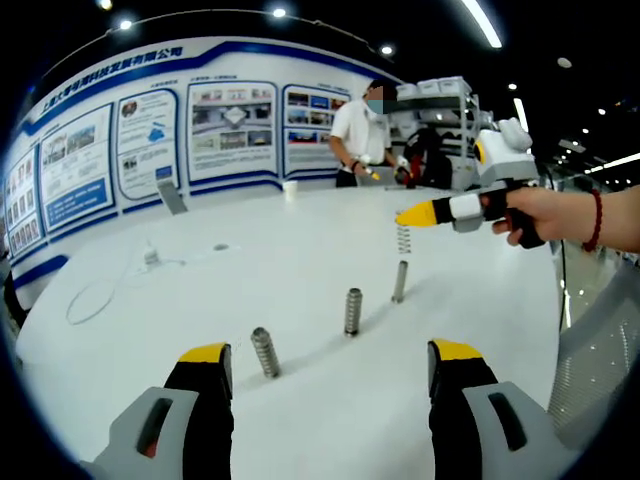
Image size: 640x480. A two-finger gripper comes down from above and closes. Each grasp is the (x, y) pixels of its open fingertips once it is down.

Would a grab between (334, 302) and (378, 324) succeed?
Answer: Yes

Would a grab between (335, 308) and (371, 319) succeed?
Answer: Yes

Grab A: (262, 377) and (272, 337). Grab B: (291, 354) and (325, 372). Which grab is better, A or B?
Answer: A

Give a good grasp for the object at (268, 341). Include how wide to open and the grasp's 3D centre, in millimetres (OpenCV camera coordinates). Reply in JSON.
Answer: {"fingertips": [[253, 347], [281, 366]], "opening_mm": 34, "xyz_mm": [-50, 95, 157]}

